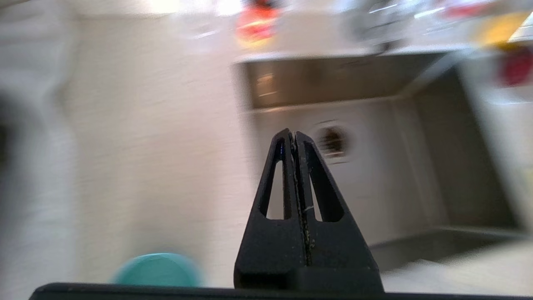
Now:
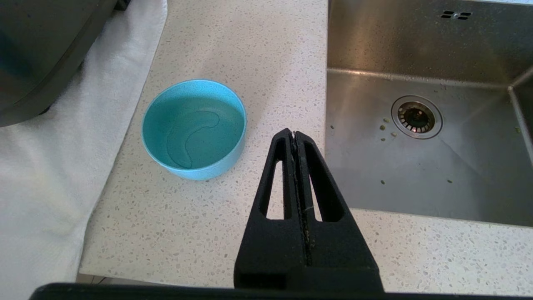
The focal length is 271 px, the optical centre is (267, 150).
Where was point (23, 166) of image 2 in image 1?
out of view
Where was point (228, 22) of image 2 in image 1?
[148, 140]
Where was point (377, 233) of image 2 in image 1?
out of view
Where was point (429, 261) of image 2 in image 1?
out of view
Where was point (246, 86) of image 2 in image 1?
[188, 214]
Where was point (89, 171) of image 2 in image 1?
out of view
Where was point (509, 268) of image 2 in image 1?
out of view
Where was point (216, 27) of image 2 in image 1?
[137, 149]
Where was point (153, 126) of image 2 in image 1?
out of view
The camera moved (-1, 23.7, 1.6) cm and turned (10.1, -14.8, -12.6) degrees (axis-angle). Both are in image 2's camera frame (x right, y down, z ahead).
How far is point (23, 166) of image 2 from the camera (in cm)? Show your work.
In image 1: out of view, so can't triangulate
Estimated depth ≈ 32.0 cm
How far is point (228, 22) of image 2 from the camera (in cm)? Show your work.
In image 1: (148, 140)
Lens distortion: small
Corrected for the turn = (148, 140) rotated by (-10.1, 14.8, 12.6) degrees = (224, 170)
Parallax in y = 170 − 22 = 148 px
Pixels from centre = 170 − 150 = 20 px
Depth = (focal length × move down − pixels from centre × move ahead) ÷ parallax = (271 × 23.7 − 20 × 1.6) ÷ 148 = (6422.7 − 32) ÷ 148 = 6390.7 ÷ 148 = 43.2 cm
